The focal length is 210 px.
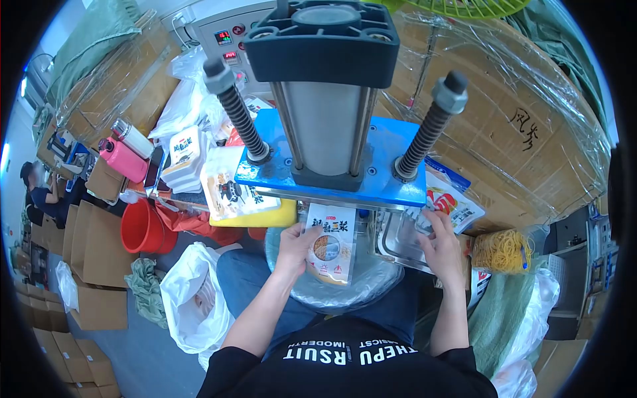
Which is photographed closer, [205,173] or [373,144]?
[373,144]

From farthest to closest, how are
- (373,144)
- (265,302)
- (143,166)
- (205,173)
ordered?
(143,166) > (205,173) > (265,302) > (373,144)

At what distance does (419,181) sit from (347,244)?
0.194m

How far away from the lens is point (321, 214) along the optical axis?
39.5 cm

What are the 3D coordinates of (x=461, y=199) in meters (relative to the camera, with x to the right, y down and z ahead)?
(0.273, 0.007, 0.306)

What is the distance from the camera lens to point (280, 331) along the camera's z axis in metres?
0.412

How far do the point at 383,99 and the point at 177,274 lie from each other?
0.899 meters

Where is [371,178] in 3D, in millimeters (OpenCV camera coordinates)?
(67, -19, 228)

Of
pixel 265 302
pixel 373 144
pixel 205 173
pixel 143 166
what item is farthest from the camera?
pixel 143 166

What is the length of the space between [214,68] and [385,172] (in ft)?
0.668

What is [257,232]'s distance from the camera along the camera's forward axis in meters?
0.710

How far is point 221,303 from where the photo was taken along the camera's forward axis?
1.915ft

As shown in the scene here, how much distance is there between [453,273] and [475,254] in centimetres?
11.6

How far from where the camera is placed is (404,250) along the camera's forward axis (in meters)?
0.409

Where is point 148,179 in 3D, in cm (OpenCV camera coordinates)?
(-57.3, -5.6, 53.7)

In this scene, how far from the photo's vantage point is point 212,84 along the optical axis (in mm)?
128

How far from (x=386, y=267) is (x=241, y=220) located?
38.4cm

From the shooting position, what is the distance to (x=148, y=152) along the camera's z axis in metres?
0.563

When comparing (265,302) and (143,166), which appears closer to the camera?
(265,302)

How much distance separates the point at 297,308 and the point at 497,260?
475 mm

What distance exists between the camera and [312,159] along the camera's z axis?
18.7 centimetres

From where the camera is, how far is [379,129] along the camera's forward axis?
250 millimetres
